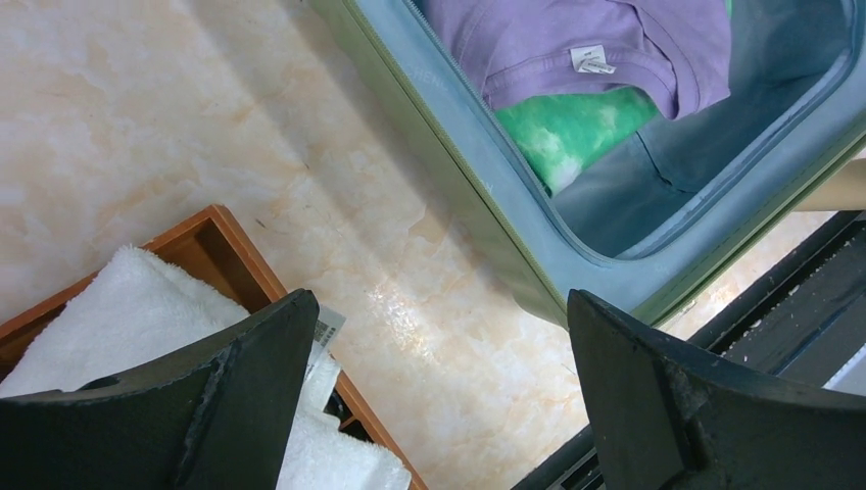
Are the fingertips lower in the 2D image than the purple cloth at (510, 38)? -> Yes.
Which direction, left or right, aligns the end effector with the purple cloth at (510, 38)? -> Right.
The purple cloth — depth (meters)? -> 0.31m.
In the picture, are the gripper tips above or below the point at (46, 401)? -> Above.
